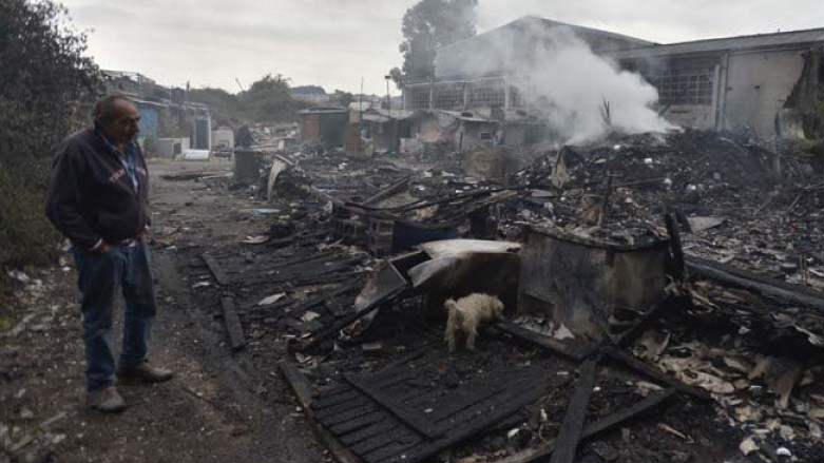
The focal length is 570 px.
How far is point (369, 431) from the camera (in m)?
3.336
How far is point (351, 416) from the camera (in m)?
3.523
